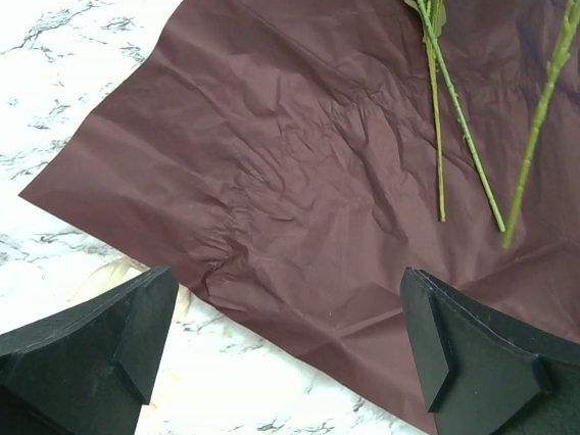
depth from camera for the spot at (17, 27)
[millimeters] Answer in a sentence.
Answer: The camera sees the spot at (17, 27) at a depth of 349 millimeters.
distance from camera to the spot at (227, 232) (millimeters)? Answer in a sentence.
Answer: The spot at (227, 232) sits 357 millimeters from the camera.
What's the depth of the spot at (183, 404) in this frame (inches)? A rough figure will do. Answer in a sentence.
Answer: In this image, the depth of the spot at (183, 404) is roughly 13 inches.
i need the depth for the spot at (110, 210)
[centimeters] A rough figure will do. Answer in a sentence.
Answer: From where the picture was taken, the spot at (110, 210) is about 32 centimeters away.
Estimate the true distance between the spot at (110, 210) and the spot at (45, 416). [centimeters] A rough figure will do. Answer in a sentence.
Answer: The distance of the spot at (110, 210) from the spot at (45, 416) is about 26 centimeters.
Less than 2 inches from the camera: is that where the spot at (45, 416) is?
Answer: No.
